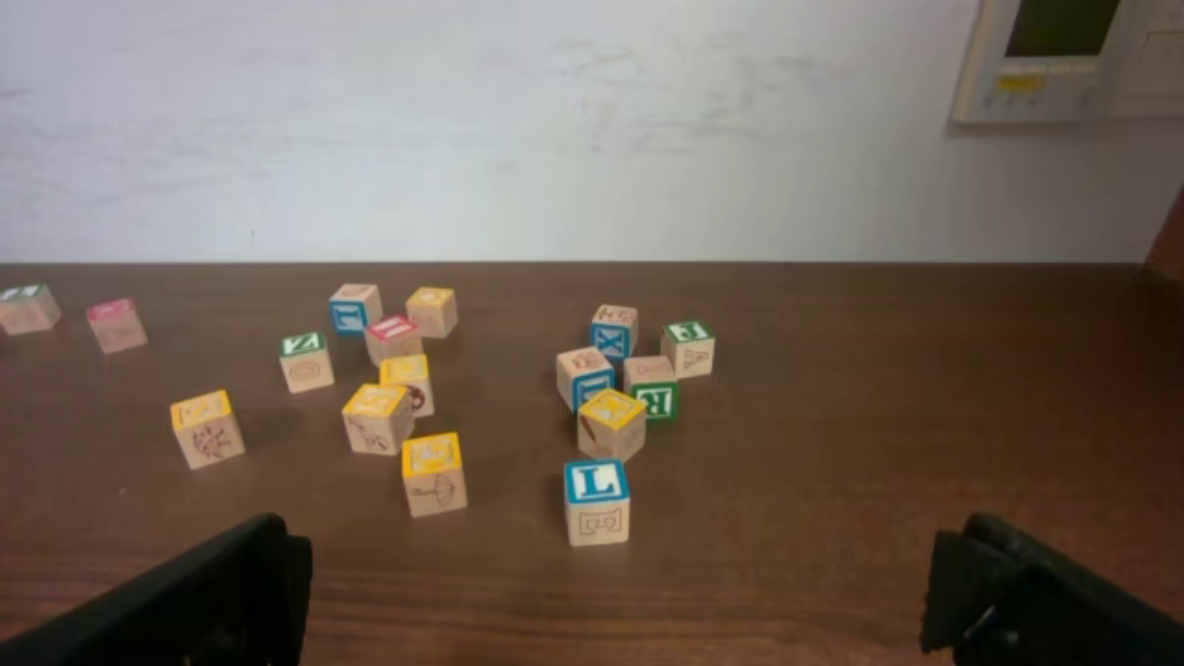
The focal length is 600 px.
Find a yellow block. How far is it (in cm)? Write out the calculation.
Position in the image: (430, 452)
Opposite edges: (403, 458), (460, 450)
Size in the image = sqrt((460 - 403)^2 + (458 - 450)^2) = 58 px
Actual size ≈ 3.1 cm
Depth = focal length * actual size / size in the image = 600 * 3.1 / 58 = 32.1 cm
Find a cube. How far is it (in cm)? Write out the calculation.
Position in the image: (204, 419)
Opposite edges: (196, 398), (217, 461)
Size in the image = sqrt((217 - 196)^2 + (461 - 398)^2) = 66 px
Actual size ≈ 4.1 cm
Depth = focal length * actual size / size in the image = 600 * 4.1 / 66 = 37.3 cm
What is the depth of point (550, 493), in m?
0.34
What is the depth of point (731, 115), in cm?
56.4
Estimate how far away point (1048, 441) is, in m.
0.38
